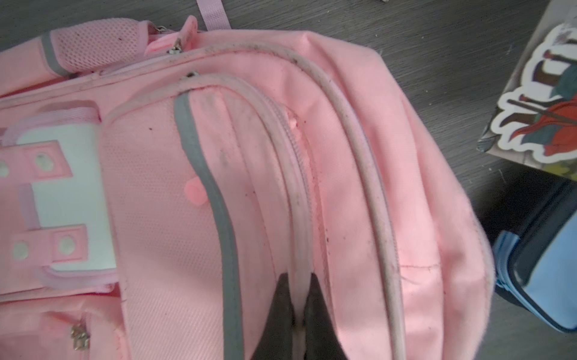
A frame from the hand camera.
**Question:** distance camera pixel (254,321)
Answer in meters. Round it. Number only.
**Answer:** 0.11

**Question:** Compute the depth of pixel (401,53) in camera coordinates. Answer in meters. Round it. Number only.
**Answer:** 0.23

**Question:** Estimate how far pixel (515,295) lies from pixel (65,218) in the physical scene. Answer in meters. Round it. Number only.
**Answer:** 0.39

**Question:** Pixel (83,102) and pixel (388,50): how much farther off is the second one, in meters? Round it. Number only.
**Answer:** 0.07

**Question:** If you stretched a string from pixel (158,166) straight to pixel (254,321), how long would it be, in meters? Round it. Number only.
**Answer:** 0.10

**Question:** I need the depth offset of pixel (515,295) relative to pixel (65,218), please. Answer in meters. Round it. Number only.
**Answer:** 0.04

**Question:** Pixel (83,102) to pixel (401,53), how far, in meters? Round it. Number only.
**Answer:** 0.30

